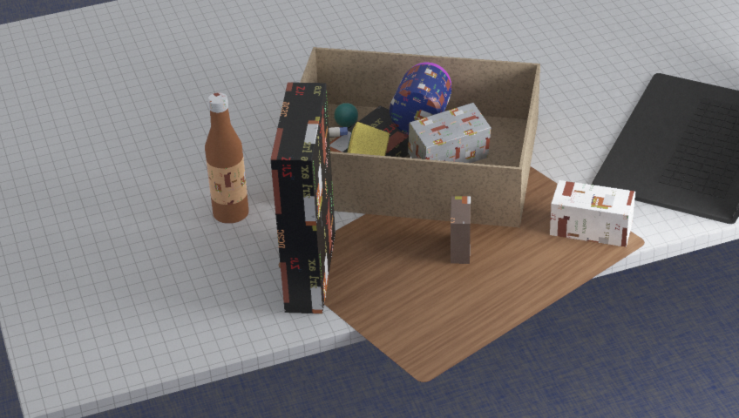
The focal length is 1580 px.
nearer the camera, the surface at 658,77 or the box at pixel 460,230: The box at pixel 460,230.
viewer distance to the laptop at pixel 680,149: 2.70 meters.
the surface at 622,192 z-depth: 2.53 meters.
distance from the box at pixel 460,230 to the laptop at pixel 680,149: 0.47 meters.
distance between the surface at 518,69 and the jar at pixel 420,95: 0.22 meters.
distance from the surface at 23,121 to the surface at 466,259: 0.88 meters.
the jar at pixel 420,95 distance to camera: 2.61 meters.
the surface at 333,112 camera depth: 2.83 meters.
